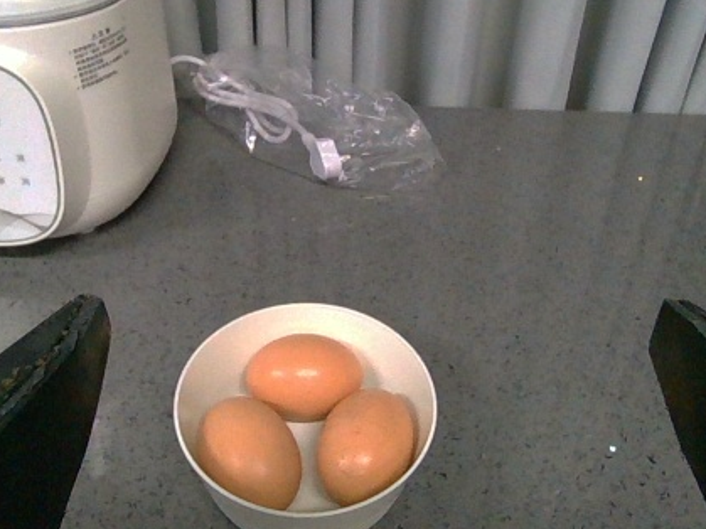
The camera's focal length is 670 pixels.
Prompt: From the fingertips, how would one move along the gripper's axes to arrive at the bowl at [310, 524]?
Response: 0.9 centimeters left, 18.1 centimeters down, 7.9 centimeters forward

